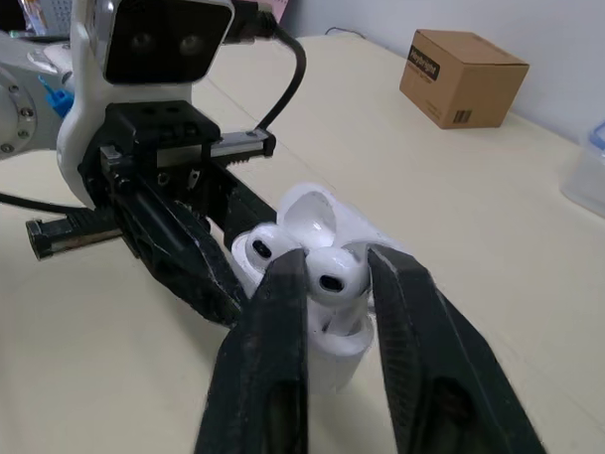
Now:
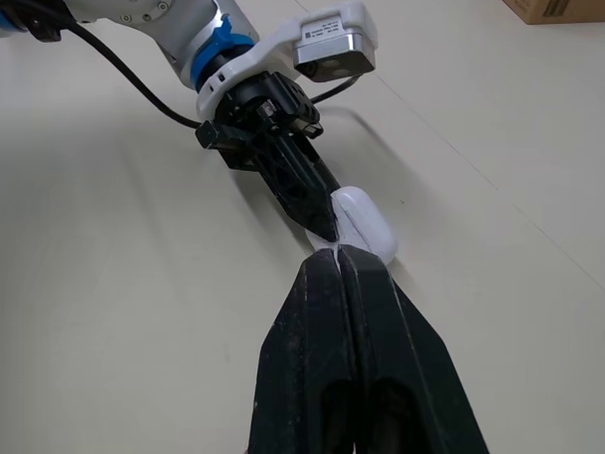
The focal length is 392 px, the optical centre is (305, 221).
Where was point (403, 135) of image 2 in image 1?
hidden
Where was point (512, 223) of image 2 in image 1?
[475, 324]
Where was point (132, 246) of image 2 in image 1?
[112, 402]
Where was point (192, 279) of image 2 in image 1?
[187, 434]
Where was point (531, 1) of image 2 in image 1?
[443, 111]
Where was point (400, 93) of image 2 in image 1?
[353, 200]
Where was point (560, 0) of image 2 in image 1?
[465, 111]
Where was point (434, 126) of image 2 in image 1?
[389, 231]
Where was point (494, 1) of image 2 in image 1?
[410, 106]
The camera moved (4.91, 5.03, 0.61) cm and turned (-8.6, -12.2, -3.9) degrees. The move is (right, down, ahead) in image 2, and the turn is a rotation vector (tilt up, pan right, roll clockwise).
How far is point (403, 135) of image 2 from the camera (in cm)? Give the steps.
Same point in image 1: hidden, so can't triangulate
Depth ≈ 35.8 cm
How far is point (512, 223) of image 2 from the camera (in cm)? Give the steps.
Same point in image 1: (475, 324)
Lens distortion: small
Without the rotation = (475, 324) rotated by (8.6, 12.2, 3.9) degrees = (572, 287)
Disparity in y = 287 - 223 = 64 px
Pixels from centre = 287 - 221 = 66 px
Depth = (focal length · move down - pixels from centre · move ahead) / disparity = (392 · 5.03 - 66 · 0.61) / 64 = (1971.76 - 40.26) / 64 = 1931.5 / 64 = 30.2 cm
